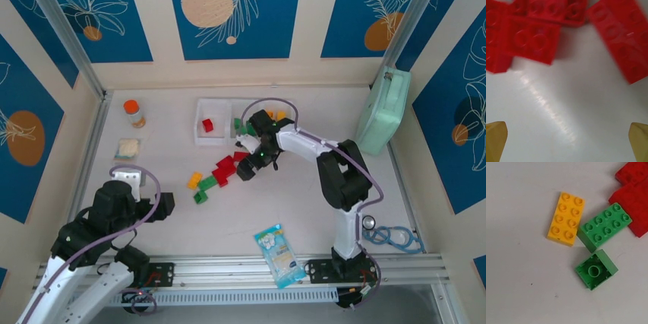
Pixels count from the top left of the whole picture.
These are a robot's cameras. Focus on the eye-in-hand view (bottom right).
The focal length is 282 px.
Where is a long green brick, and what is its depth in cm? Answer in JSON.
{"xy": [604, 226], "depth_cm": 33.2}
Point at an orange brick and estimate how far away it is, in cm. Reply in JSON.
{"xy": [566, 218], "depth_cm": 33.2}
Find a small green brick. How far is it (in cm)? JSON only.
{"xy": [595, 270], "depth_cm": 31.4}
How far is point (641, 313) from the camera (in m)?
0.326
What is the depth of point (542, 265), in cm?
31.6
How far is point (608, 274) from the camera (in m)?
0.305
